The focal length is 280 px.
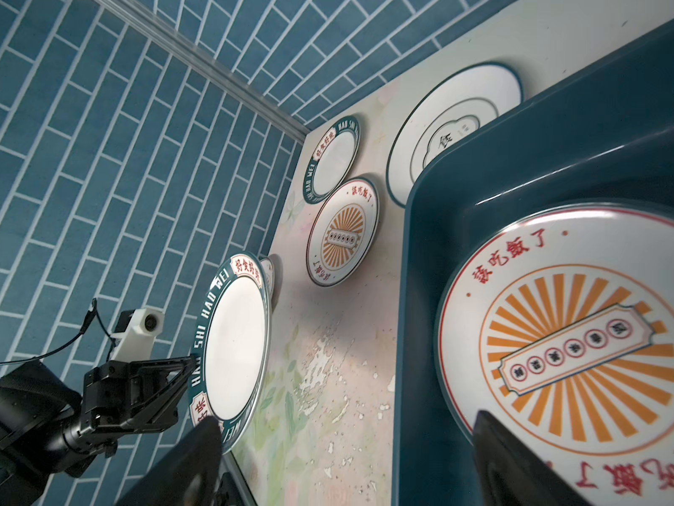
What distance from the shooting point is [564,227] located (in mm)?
201

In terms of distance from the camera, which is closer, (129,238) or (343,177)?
(343,177)

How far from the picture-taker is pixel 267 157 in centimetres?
79.2

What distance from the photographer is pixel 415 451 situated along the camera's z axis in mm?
206

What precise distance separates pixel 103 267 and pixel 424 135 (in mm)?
657

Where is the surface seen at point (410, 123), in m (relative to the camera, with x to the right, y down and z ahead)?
(0.108, -0.176, 0.420)

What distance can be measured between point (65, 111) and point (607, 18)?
2.697ft

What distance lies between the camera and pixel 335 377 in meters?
0.392

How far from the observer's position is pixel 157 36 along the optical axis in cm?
63.2

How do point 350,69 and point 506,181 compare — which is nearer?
point 506,181

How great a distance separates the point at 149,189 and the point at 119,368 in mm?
447

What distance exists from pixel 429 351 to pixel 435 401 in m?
0.037

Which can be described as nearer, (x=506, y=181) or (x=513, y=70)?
(x=506, y=181)

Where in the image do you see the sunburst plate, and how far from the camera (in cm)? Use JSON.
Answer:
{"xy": [579, 350], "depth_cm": 17.6}

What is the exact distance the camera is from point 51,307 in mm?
547

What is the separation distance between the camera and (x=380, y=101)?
0.538m

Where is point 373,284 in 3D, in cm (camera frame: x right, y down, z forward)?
(5.1, 4.2, 39.4)

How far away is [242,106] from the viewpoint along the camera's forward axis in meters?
0.752
